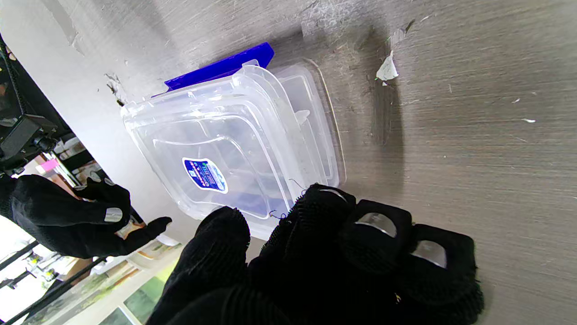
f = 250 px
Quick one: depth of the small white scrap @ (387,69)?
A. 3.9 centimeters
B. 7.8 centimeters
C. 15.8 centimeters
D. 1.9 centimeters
C
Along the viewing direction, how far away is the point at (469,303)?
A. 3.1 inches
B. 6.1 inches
A
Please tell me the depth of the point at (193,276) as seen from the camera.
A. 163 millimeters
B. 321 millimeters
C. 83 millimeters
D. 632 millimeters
C
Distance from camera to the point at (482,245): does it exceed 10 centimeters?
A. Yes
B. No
A
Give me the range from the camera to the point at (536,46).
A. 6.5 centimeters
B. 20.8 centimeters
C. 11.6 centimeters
C
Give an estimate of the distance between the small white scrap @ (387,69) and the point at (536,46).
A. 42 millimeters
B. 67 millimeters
B
